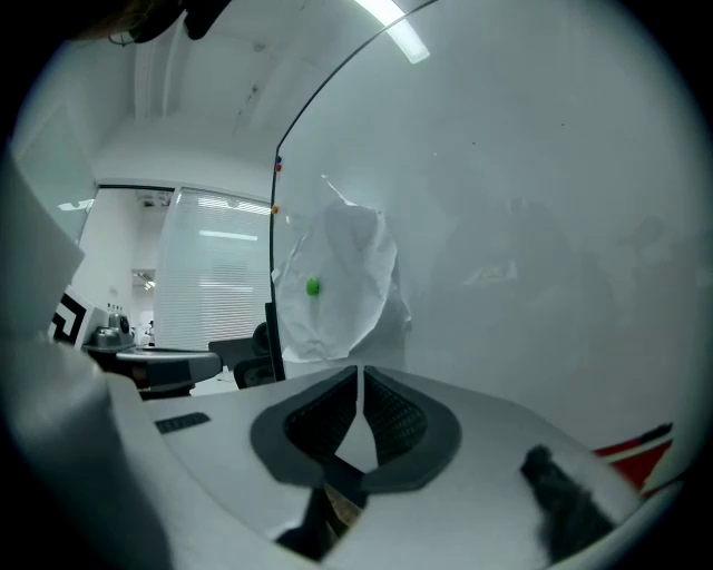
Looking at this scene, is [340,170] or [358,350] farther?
[340,170]

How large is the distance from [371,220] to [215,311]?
1.55 m

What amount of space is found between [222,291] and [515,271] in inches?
66.44

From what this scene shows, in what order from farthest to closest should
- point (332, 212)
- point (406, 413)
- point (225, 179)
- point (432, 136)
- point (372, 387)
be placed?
1. point (225, 179)
2. point (332, 212)
3. point (432, 136)
4. point (372, 387)
5. point (406, 413)

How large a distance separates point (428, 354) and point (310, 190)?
31.2 cm

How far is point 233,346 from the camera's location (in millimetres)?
1102

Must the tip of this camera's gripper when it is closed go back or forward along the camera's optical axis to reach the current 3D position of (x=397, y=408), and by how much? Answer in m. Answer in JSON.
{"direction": "back", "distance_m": 0.040}

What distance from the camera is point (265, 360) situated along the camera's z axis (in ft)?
2.05

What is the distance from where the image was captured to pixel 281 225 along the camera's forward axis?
1.221ft

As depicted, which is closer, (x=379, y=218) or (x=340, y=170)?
(x=379, y=218)

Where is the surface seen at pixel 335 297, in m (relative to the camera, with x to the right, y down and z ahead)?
(-0.030, 0.018, 0.213)

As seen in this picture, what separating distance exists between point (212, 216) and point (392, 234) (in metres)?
1.87

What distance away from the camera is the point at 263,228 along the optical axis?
159.0 centimetres

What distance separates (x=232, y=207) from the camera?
1371mm

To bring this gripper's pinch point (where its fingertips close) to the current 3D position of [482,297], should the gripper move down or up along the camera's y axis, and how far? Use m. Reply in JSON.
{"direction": "up", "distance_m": 0.043}

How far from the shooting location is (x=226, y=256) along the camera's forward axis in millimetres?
1275

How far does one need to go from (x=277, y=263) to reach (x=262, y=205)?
1.74m

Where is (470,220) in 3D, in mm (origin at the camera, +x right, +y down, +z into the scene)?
(84, -48, 110)

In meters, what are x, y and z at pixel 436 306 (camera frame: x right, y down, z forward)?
(0.062, 0.019, 0.128)

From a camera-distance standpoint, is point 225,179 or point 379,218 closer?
point 379,218

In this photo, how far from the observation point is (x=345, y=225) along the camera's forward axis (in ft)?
0.65

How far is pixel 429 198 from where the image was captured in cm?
13.2

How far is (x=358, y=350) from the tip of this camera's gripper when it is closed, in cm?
8.2

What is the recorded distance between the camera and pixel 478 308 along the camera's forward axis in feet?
0.35

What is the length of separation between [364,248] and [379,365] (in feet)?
0.41

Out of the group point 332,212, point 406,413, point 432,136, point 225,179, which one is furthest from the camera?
point 225,179

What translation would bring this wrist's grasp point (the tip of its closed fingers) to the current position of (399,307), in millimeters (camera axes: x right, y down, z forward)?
(44, -31, 45)
